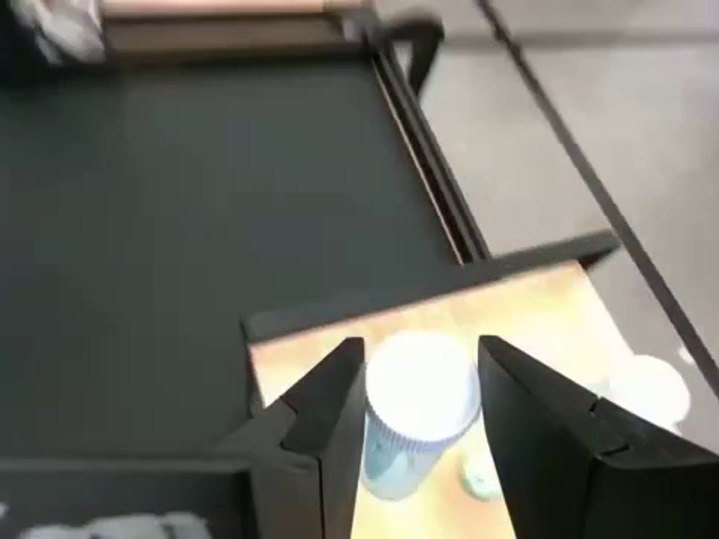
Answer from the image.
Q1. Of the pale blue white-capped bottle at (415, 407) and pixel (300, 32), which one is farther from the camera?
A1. The farther one is pixel (300, 32).

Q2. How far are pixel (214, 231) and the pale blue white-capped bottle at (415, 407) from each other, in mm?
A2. Looks like 352 millimeters.

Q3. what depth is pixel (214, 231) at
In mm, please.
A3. 420 millimeters.

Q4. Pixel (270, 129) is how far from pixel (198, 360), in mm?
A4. About 241 millimeters, straight-line.

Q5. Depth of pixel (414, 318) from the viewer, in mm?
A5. Pixel (414, 318) sits about 251 millimeters away.

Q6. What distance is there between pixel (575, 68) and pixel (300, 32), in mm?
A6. Around 1959 millimeters.

